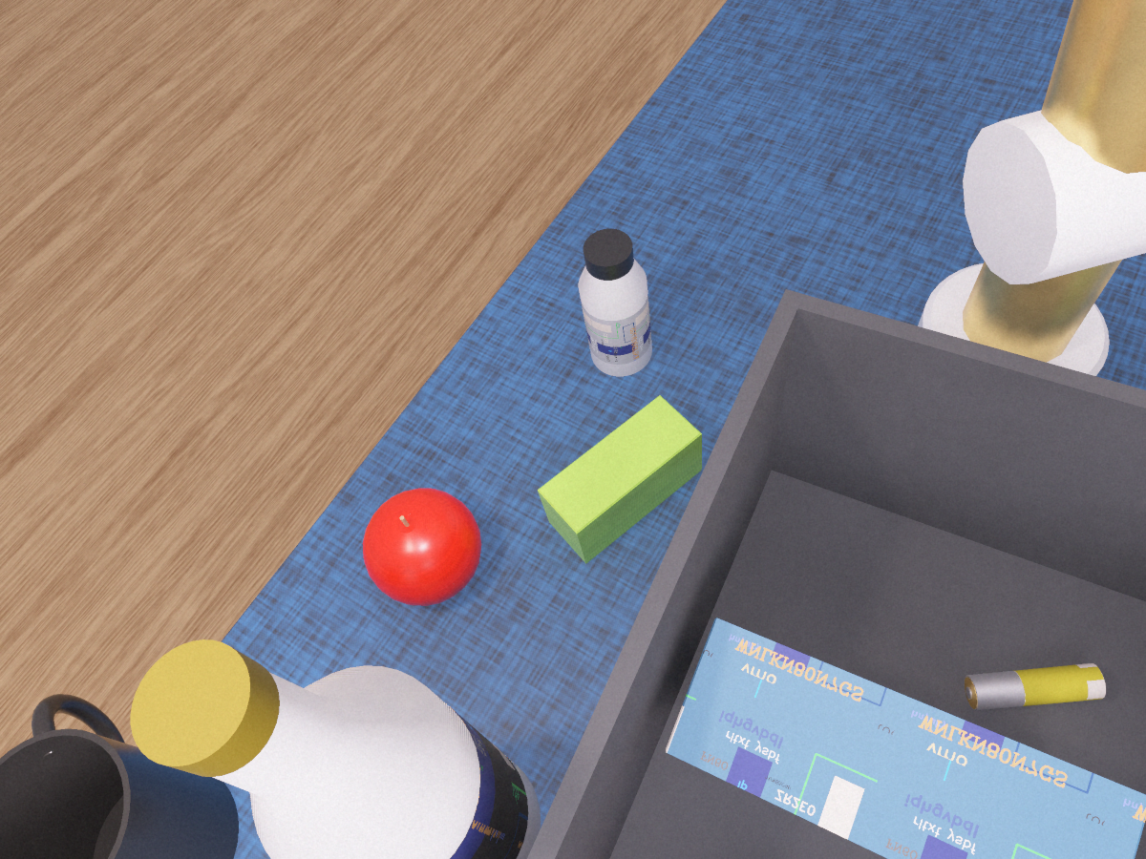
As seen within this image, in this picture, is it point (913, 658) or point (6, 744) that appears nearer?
point (913, 658)

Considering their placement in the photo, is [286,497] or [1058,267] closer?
[1058,267]

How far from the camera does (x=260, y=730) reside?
0.212 m

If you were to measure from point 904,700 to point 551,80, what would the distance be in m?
2.026

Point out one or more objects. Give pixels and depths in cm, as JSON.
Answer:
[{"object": "bottle", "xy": [336, 759], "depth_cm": 25.5}, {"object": "block", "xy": [623, 478], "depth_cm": 50.3}]

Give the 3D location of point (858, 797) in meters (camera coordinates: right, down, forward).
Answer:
(0.115, 0.149, 0.346)

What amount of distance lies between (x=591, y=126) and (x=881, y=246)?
152.0 cm

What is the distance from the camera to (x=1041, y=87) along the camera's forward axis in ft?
2.248

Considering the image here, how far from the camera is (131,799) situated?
1.282ft

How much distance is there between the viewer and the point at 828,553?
1.685 ft

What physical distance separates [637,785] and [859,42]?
24.87 inches

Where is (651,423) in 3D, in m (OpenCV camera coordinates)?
(0.048, -0.004, 0.520)

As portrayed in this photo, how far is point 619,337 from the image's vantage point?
558mm

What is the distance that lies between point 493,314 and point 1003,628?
0.394 m

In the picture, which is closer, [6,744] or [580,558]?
[580,558]

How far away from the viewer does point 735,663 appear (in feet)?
1.222

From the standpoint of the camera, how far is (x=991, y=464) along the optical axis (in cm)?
43.5

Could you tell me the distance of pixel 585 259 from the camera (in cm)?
51.5
